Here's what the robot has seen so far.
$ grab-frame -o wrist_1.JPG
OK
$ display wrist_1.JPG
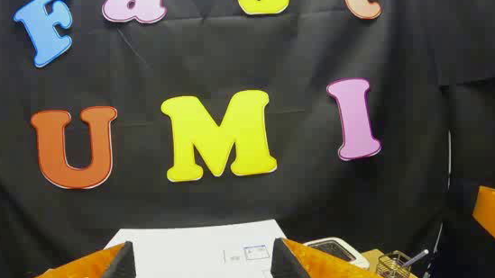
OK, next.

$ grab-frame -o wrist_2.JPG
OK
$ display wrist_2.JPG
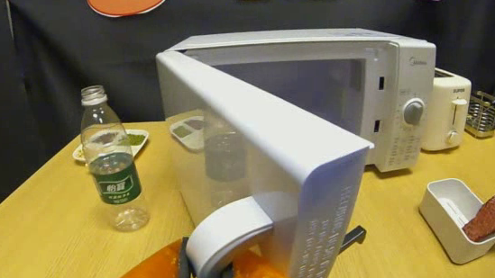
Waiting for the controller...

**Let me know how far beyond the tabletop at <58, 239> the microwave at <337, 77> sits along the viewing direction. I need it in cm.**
18.9

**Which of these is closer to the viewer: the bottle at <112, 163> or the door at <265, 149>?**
door

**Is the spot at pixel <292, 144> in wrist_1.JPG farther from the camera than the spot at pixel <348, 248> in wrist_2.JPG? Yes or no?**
Yes

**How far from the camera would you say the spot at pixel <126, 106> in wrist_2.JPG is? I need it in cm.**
78.1

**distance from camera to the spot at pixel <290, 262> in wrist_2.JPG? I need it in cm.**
11.1

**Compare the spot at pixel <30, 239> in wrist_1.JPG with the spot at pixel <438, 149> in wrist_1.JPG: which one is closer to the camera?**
spot at pixel <30, 239> in wrist_1.JPG

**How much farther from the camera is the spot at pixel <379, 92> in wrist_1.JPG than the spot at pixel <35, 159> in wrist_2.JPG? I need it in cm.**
19.3

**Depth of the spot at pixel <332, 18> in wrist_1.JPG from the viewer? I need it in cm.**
91.6

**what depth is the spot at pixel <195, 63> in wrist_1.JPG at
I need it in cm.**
87.0

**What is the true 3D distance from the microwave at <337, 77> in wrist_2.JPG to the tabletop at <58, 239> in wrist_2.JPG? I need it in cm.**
55.2

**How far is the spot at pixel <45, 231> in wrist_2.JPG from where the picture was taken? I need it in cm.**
32.7

